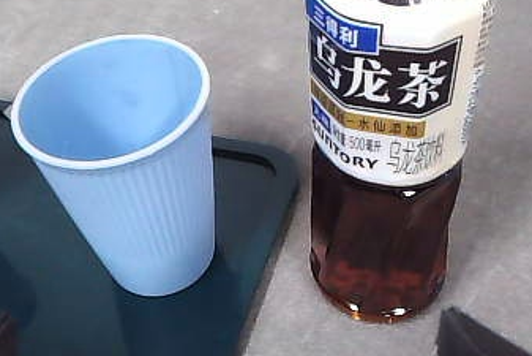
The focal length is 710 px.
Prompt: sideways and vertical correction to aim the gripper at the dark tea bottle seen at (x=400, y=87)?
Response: right by 5.4 centimetres, up by 1.4 centimetres

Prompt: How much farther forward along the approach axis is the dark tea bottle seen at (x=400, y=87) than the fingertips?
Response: 11.3 centimetres

